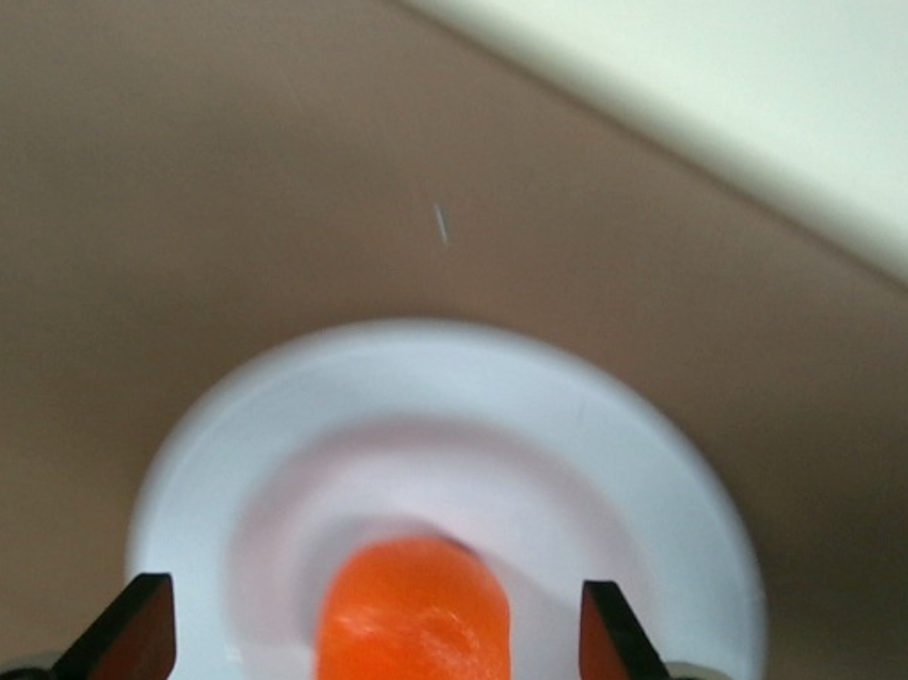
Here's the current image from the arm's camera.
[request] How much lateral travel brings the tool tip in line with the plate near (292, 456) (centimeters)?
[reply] left: 3.5
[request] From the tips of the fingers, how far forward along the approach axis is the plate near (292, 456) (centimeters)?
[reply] 8.0
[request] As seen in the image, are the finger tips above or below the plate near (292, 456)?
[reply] below
